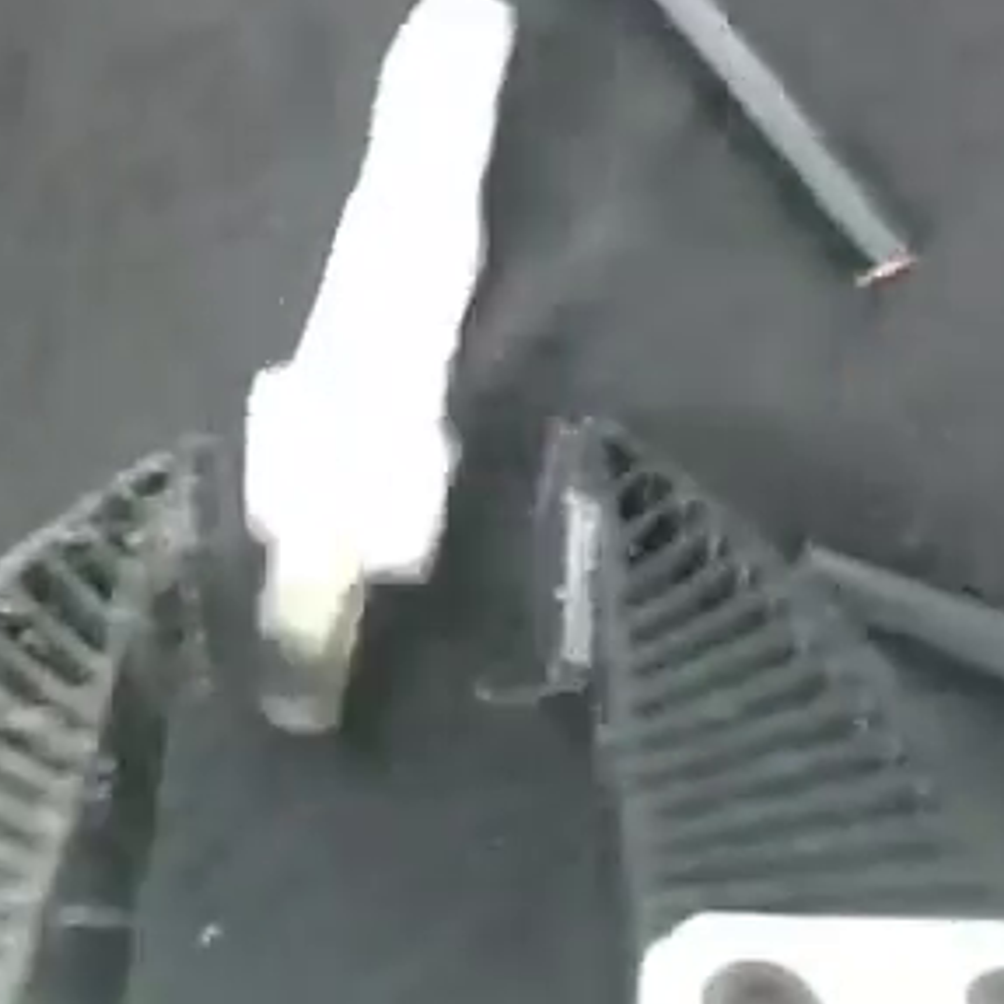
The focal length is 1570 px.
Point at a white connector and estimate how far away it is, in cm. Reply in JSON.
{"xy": [348, 442], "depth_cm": 12.6}
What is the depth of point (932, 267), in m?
0.135
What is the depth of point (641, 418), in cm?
13.6
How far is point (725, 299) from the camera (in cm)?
13.6
